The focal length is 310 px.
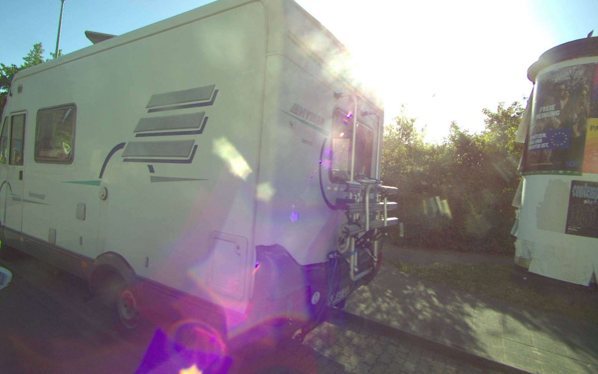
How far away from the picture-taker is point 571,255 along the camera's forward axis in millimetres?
4941

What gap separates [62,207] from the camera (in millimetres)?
3279

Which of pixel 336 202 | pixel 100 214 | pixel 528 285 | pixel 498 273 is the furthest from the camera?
pixel 498 273

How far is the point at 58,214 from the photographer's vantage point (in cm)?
332

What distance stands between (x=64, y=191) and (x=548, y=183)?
7012mm

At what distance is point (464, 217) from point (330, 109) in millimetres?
7825

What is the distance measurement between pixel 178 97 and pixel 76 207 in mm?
1781

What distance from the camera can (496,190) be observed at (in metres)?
9.42

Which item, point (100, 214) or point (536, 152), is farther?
point (536, 152)

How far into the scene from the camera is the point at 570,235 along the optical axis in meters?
4.93

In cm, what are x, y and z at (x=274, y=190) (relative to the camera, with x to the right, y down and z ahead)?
(-16, -3, 188)

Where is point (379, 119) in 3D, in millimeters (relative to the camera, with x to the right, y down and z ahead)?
(872, -803, 3368)

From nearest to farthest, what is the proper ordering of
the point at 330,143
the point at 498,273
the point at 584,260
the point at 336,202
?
the point at 330,143, the point at 336,202, the point at 584,260, the point at 498,273

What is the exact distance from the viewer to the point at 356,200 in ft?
7.78

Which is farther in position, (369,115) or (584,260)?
(584,260)

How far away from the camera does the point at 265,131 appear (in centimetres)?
190

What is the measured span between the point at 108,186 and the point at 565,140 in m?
6.59

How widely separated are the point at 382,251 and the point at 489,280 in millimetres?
3522

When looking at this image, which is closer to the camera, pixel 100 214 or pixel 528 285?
pixel 100 214

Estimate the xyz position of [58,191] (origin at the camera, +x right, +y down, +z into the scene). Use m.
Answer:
(-2.63, -0.04, 3.33)

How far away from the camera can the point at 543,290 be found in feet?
16.7

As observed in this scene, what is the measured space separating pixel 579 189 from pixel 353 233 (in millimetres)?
4831

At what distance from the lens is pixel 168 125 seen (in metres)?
2.36
